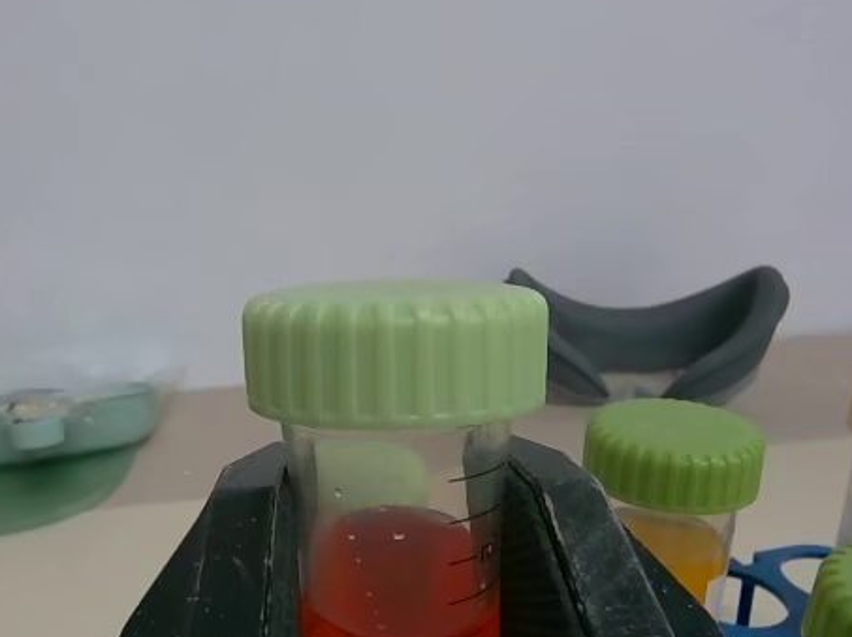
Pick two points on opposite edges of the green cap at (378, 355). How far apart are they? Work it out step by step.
Real size ≈ 3.1 cm
Edge pixels: (245, 359), (546, 350)
Size in pixels = √((546 − 245)² + (359 − 350)²) = 301 px
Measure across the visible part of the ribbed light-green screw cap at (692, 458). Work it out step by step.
Real size ≈ 3.2 cm
Edge pixels: (586, 441), (761, 470)
Size in pixels = √((761 − 586)² + (470 − 441)²) = 177 px
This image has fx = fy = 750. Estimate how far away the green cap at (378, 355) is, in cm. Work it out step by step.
Distance from the camera = focal length × real size ÷ size in pixels = 750 × 3.1 ÷ 301 = 7.7 cm
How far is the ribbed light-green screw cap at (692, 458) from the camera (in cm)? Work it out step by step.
Distance from the camera = focal length × real size ÷ size in pixels = 750 × 3.2 ÷ 177 = 13.6 cm
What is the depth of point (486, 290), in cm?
7.8
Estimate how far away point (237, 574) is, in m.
0.068
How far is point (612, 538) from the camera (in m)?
0.070
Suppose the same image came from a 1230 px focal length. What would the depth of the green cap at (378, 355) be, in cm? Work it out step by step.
Distance from the camera = focal length × real size ÷ size in pixels = 1230 × 3.1 ÷ 301 = 12.7 cm
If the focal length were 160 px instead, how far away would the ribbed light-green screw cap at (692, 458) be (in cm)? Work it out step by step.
Distance from the camera = focal length × real size ÷ size in pixels = 160 × 3.2 ÷ 177 = 2.9 cm
